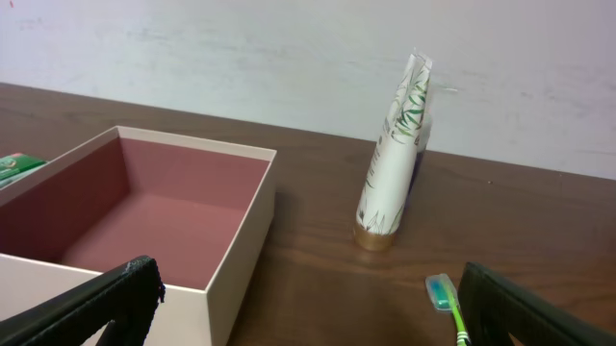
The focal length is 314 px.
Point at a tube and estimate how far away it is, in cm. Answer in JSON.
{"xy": [393, 164], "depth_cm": 29.0}
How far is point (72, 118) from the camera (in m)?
0.557
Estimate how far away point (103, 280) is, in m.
0.079
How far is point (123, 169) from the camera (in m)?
0.372
